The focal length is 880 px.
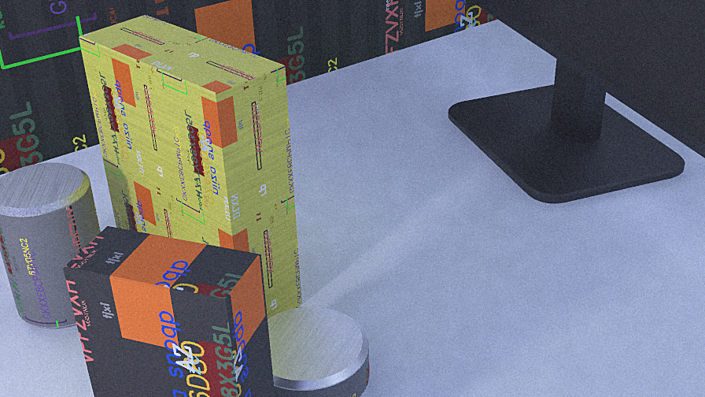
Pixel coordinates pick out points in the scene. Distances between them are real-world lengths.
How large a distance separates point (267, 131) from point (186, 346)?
197 mm

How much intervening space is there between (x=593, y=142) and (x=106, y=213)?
48.5 cm

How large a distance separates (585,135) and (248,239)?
420mm

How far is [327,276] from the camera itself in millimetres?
726

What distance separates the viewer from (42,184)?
647 millimetres

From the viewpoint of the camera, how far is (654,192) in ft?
2.706

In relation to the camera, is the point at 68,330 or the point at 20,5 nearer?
the point at 68,330

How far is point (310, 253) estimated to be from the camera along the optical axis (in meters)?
0.755

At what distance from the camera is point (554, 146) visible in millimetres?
887

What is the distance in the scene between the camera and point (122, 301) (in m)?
0.443

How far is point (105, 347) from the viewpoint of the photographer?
0.466m

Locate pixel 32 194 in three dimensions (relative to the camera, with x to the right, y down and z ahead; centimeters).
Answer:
(-23.2, -0.3, 63.5)

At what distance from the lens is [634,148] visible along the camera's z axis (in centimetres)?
87.9

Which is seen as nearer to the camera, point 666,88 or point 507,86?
point 666,88

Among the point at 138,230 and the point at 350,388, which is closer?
the point at 350,388

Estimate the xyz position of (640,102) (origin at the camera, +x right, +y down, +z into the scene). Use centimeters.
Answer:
(25.1, -8.4, 76.6)

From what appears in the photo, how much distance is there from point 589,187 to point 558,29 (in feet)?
0.541
